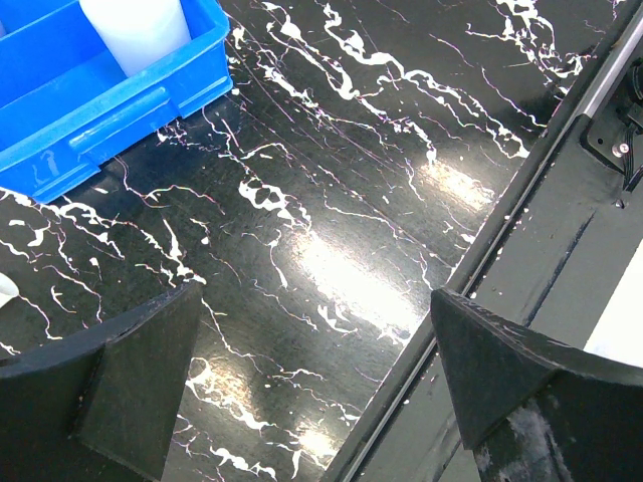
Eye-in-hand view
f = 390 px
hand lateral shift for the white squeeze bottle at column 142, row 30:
left: 119 millimeters
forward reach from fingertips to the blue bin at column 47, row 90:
226 millimeters
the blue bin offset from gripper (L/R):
left: 231 millimeters
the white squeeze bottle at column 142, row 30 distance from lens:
256 millimeters
